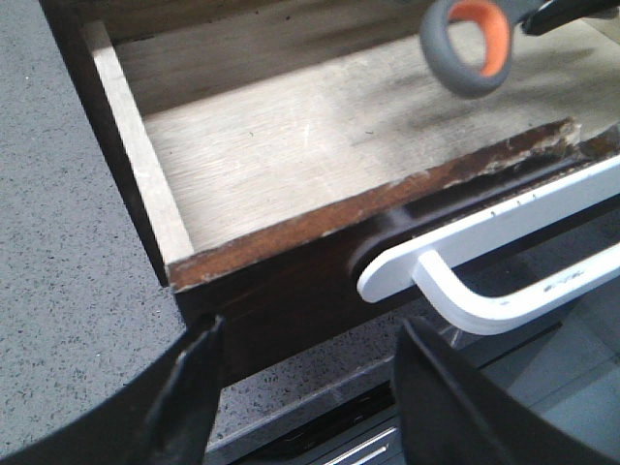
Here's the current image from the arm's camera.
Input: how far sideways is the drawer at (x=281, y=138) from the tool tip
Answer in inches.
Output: Around 0.5 in to the left.
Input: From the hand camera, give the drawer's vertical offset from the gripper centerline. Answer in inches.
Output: It's 0.7 in up.
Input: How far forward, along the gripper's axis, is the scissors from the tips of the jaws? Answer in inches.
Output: About 4.7 in along the axis.
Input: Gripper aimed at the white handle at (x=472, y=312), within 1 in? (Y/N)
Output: N.
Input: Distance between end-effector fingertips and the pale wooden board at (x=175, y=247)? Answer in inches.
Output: It measures 2.2 in.
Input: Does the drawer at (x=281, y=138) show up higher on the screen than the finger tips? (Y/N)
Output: Y.
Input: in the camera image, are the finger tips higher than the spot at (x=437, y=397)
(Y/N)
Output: Y.
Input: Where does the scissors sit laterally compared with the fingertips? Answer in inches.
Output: 3.1 in to the right to line up with the scissors.
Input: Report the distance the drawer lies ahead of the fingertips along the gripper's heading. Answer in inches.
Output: Roughly 6.5 in.
